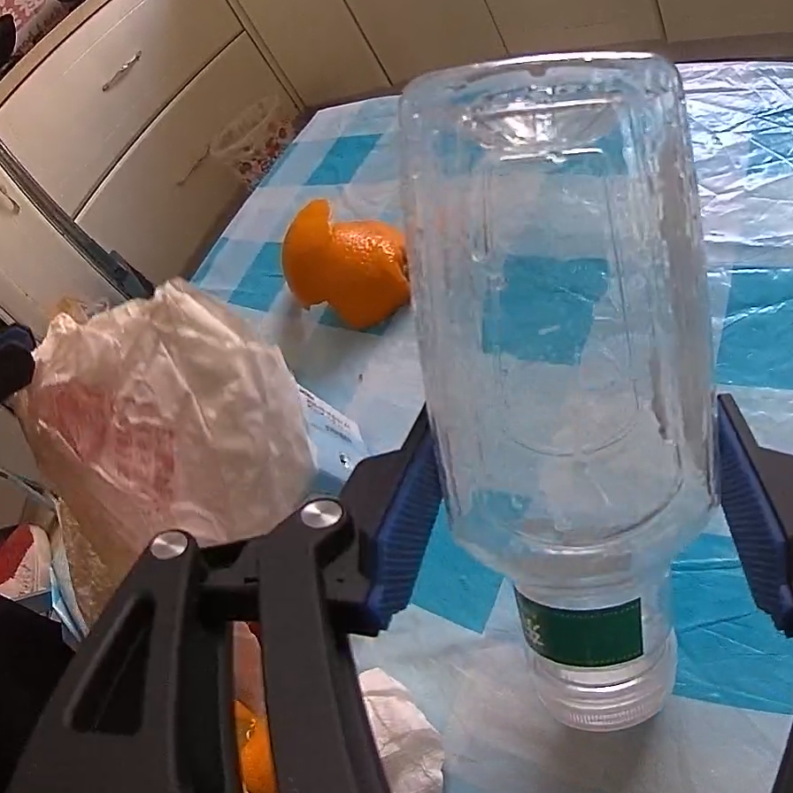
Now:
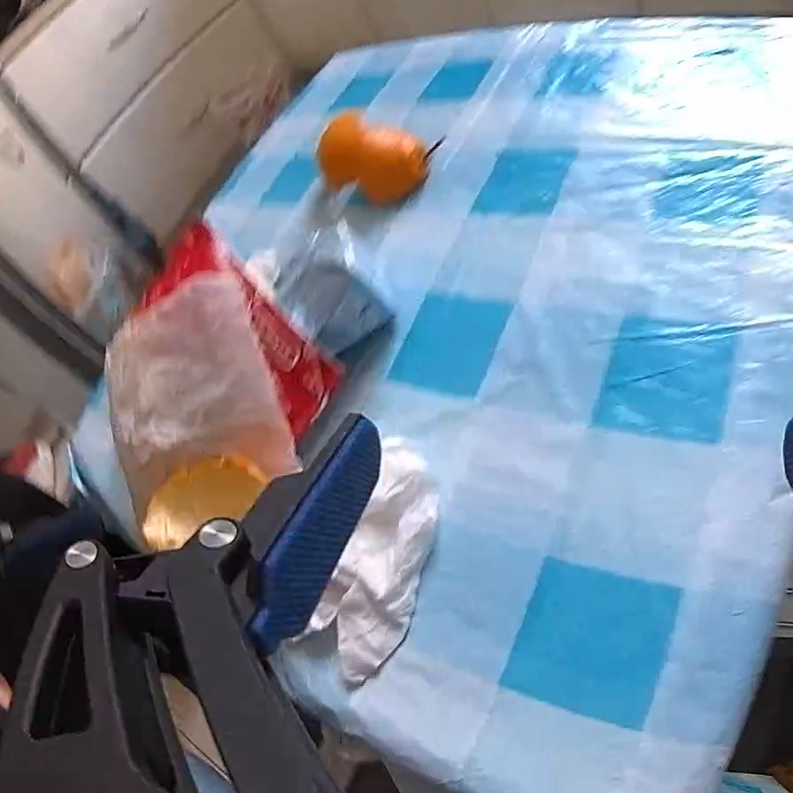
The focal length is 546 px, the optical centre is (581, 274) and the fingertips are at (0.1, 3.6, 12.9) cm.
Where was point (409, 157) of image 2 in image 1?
[391, 264]
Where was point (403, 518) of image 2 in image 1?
[403, 775]
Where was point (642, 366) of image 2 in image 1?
[705, 609]
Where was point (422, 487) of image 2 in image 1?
[421, 747]
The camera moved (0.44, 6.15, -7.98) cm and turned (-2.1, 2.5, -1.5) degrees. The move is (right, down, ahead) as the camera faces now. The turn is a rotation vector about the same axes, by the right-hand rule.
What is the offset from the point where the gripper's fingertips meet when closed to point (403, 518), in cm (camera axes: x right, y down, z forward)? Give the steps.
In image 1: (403, 775)
Lens distortion: too large to triangulate
Depth ≈ 19.9 cm
Right of the camera ≈ -7.3 cm
Down from the camera ≈ 9.9 cm
From the fingertips = (right, down, depth) - fingertips = (-7.3, 9.9, 19.9) - (0.1, 3.6, 12.9) = (-7.4, 6.3, 7.0) cm
Between the fingers? no
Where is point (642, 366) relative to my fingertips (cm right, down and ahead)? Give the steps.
In image 1: (705, 609)
Lens distortion: too large to triangulate
Depth ≈ 23.1 cm
Right of the camera = (x - centre x) * depth / focal length = (642 - 581) * 23.1 / 546 = 2.6 cm
Down from the camera = (y - centre y) * depth / focal length = (366 - 274) * 23.1 / 546 = 3.9 cm
From the fingertips = (right, down, depth) - fingertips = (2.6, 3.9, 23.1) - (0.1, 3.6, 12.9) = (2.5, 0.3, 10.2) cm
Between the fingers? no
